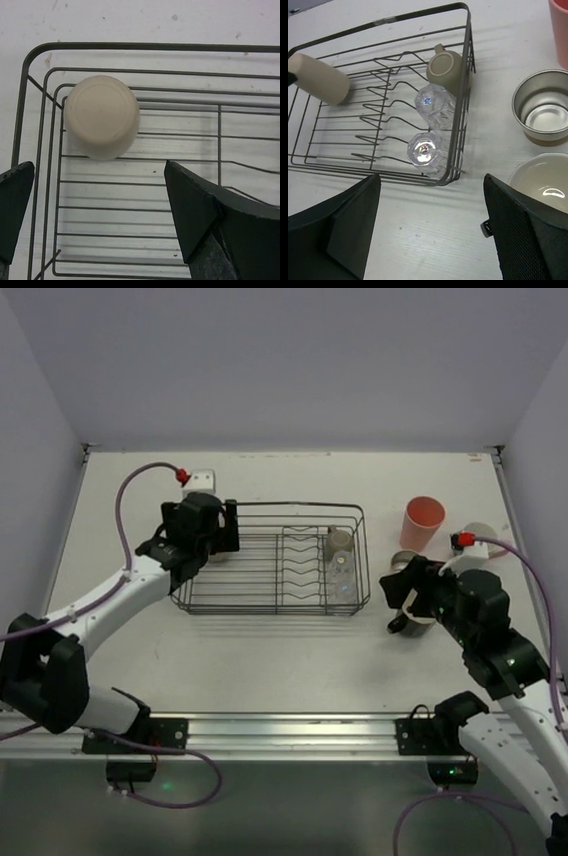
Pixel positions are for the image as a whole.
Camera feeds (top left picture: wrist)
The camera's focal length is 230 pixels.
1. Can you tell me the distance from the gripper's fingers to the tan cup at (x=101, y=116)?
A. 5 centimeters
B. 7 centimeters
A. 5 centimeters
